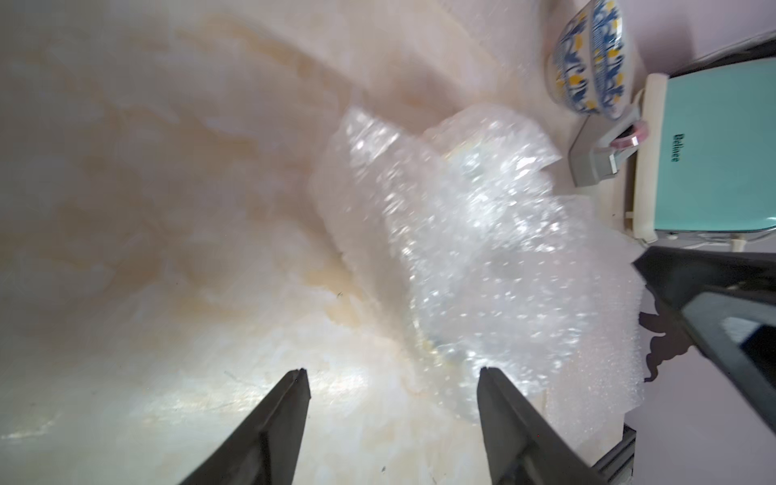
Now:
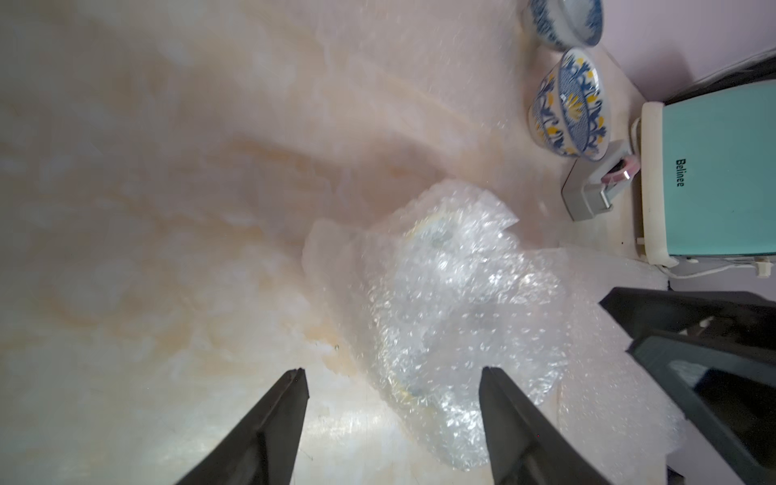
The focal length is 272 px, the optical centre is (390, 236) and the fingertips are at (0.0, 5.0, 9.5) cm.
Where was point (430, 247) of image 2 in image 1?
[463, 178]
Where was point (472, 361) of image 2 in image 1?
[498, 310]
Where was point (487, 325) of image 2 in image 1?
[512, 273]
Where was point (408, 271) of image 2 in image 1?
[444, 200]
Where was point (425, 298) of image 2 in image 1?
[455, 237]
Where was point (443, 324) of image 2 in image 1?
[467, 270]
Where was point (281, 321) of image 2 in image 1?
[277, 261]
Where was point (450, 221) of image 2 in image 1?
[485, 153]
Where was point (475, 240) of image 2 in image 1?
[510, 177]
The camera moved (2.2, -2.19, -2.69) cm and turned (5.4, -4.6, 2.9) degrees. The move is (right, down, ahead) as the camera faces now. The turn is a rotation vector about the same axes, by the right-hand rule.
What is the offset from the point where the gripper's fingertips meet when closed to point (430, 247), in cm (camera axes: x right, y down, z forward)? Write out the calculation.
In image 1: (463, 178)
Lens distortion: small
With the camera's turn undone = (463, 178) rotated by (-5.4, 4.6, -2.9) degrees = (483, 199)
Disparity in x = 483 - 430 = 53 px
Pixels from centre = 483 - 390 = 93 px
Depth = (focal length * move right - pixels from centre * move ahead) / disparity = (272 * 2.2 - 93 * (-2.69)) / 53 = (598.4 - (-250.17)) / 53 = 848.57 / 53 = 16.0 cm
Right of the camera = (x - centre x) * depth / focal length = (430 - 390) * 16.0 / 272 = 2.4 cm
Down from the camera = (y - centre y) * depth / focal length = (247 - 236) * 16.0 / 272 = 0.6 cm
From the fingertips = (right, down, depth) - fingertips = (2.4, 0.6, 16.0) - (0.0, 5.0, 9.5) = (2.4, -4.4, 6.5) cm
Would the fingertips close on that exact spot? no
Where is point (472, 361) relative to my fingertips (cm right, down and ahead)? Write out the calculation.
In image 1: (498, 310)
Lens distortion: small
With the camera's turn undone = (498, 310) rotated by (-5.4, 4.6, -2.9) degrees = (533, 335)
Disparity in x = 533 - 472 = 61 px
Pixels from centre = 533 - 390 = 143 px
Depth = (focal length * move right - pixels from centre * move ahead) / disparity = (272 * 2.2 - 143 * (-2.69)) / 61 = (598.4 - (-384.67)) / 61 = 983.07 / 61 = 16.1 cm
Right of the camera: about 4.9 cm
Down from the camera: about 7.0 cm
From the fingertips = (right, down, depth) - fingertips = (4.9, 7.0, 16.1) - (0.0, 5.0, 9.5) = (4.9, 2.0, 6.6) cm
Would the fingertips close on that exact spot? no
